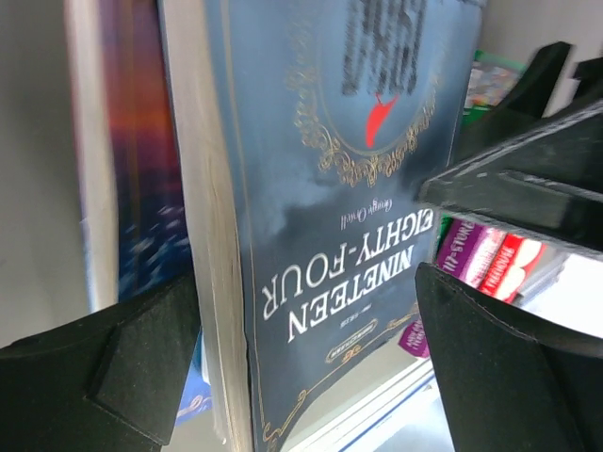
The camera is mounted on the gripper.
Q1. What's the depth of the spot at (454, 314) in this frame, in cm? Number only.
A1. 10.8

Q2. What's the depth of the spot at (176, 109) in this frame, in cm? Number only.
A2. 9.5

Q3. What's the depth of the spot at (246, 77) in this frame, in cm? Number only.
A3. 9.6

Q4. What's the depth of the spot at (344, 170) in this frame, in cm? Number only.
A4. 13.3

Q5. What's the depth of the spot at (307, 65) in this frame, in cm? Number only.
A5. 10.8

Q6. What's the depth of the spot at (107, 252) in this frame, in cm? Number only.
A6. 11.6

